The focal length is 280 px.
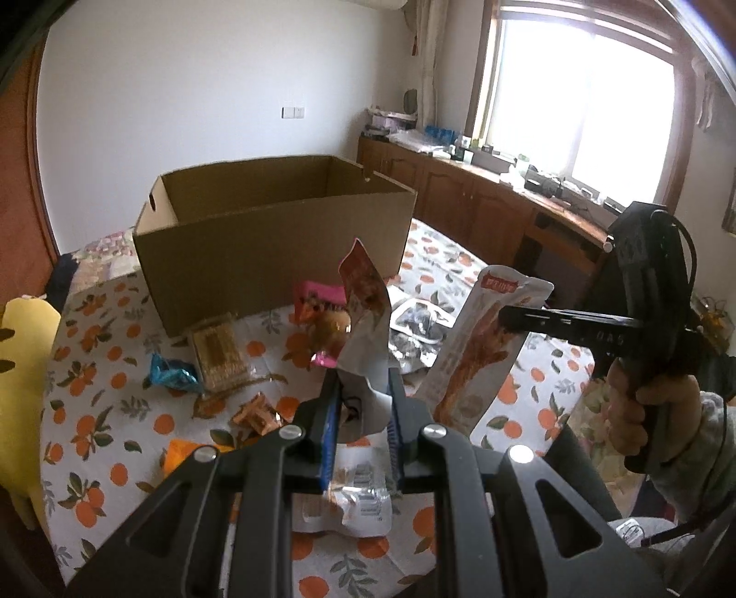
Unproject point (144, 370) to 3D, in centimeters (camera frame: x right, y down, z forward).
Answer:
(-22.2, 6.5, 21.3)

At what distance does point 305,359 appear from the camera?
0.867 ft

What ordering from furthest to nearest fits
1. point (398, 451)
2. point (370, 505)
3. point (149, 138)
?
1. point (149, 138)
2. point (370, 505)
3. point (398, 451)

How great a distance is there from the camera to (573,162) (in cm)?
124.5

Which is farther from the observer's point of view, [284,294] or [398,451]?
[284,294]

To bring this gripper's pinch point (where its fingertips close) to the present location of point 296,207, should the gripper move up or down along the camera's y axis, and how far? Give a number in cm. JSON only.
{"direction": "up", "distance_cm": 12.5}

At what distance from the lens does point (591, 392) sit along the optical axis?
57.4cm

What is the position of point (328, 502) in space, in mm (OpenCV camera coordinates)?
(-24, 128, 150)

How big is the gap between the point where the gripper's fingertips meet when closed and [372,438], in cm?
10.6

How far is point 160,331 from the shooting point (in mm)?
254

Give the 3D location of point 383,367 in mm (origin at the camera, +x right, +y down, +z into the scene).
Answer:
(7, 24, 108)

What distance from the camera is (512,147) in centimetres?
157.8

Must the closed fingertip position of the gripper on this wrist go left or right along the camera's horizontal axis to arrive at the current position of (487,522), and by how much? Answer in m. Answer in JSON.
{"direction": "right", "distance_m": 0.026}

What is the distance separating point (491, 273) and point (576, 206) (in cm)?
156.8

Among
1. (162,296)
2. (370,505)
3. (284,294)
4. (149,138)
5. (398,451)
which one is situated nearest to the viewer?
(398,451)

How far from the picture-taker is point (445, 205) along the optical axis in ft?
5.353

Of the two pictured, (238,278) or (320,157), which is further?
(320,157)

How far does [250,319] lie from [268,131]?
1.948 meters

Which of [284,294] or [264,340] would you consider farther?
[284,294]

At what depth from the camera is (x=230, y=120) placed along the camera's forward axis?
1454 mm

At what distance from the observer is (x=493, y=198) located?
1.338 m

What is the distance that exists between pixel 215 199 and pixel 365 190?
0.803 feet

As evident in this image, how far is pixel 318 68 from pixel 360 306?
2.262 m

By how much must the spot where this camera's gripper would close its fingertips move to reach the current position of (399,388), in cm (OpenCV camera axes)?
(1.3, -0.3, -2.7)

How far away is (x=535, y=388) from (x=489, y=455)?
0.837 ft

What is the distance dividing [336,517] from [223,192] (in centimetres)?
45.8

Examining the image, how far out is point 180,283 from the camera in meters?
0.221
